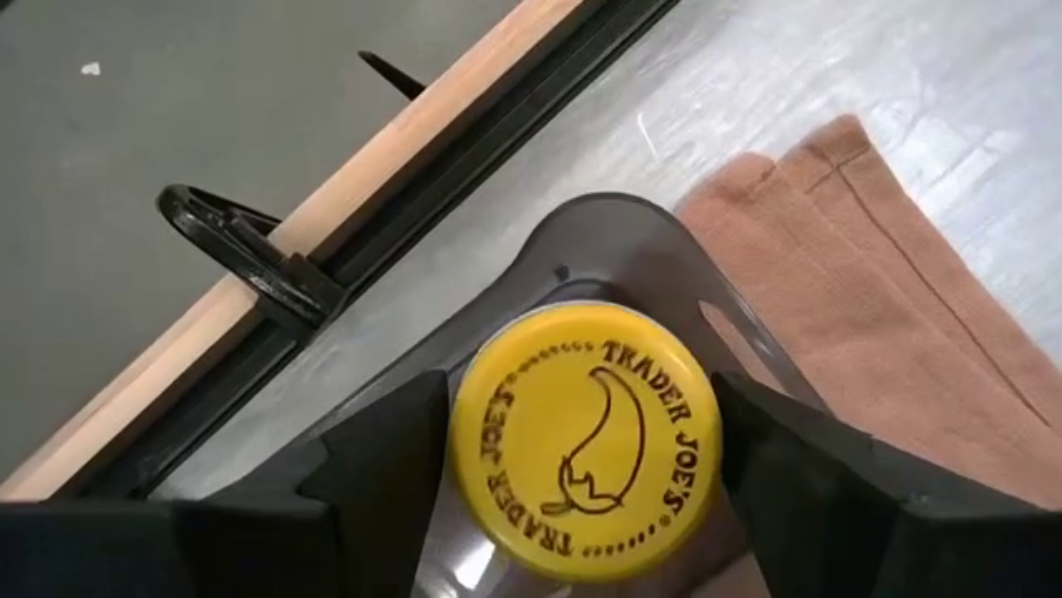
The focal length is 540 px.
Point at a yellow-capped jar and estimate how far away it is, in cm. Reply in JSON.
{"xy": [581, 436], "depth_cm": 9.1}
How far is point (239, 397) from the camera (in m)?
0.213
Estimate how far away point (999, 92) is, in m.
0.202
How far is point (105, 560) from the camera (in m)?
0.035
